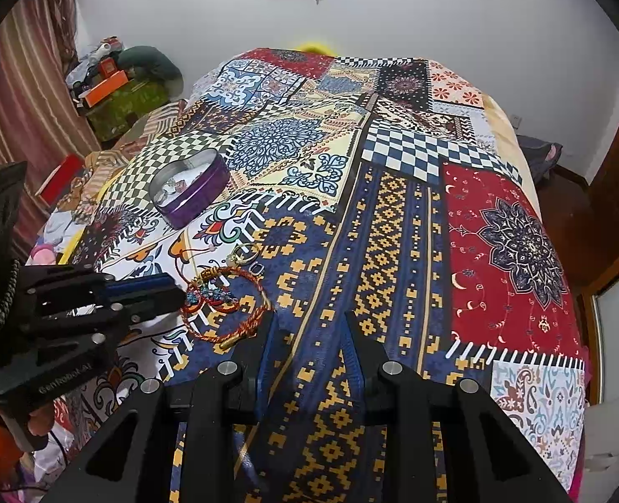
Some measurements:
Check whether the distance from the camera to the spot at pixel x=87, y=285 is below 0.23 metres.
yep
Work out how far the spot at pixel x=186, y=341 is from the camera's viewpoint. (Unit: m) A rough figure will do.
It's 0.14 metres away.
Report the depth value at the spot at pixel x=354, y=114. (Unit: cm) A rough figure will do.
Its depth is about 30 centimetres.
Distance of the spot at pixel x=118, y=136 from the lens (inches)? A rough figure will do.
The spot at pixel x=118, y=136 sits about 48 inches away.
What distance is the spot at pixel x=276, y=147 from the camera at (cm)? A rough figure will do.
29 centimetres or so.
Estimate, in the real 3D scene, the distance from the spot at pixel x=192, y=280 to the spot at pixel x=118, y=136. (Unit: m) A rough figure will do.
I get 1.76 metres.
